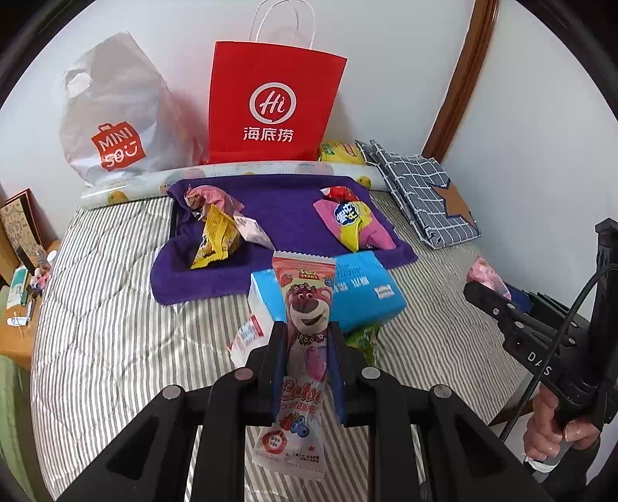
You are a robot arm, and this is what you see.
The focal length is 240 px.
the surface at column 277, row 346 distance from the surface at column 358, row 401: 4 cm
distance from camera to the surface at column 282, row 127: 39 cm
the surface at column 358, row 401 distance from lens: 7 cm
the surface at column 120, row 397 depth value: 16 cm
